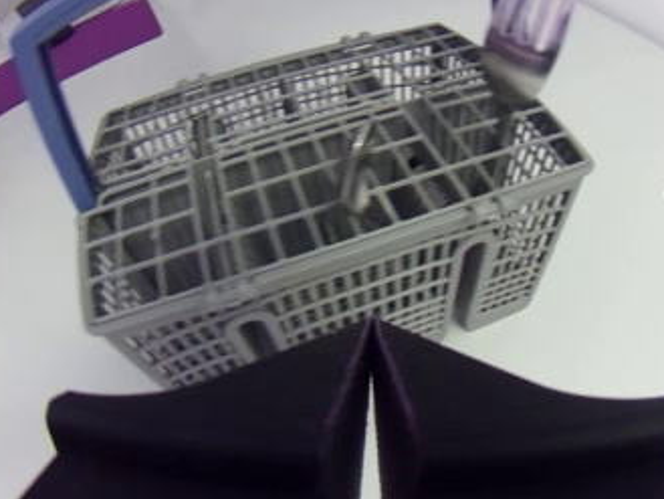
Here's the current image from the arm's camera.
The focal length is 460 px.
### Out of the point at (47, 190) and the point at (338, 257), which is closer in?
point at (338, 257)

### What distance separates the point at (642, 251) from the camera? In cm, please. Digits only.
27.7

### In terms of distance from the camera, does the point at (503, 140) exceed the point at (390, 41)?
No.

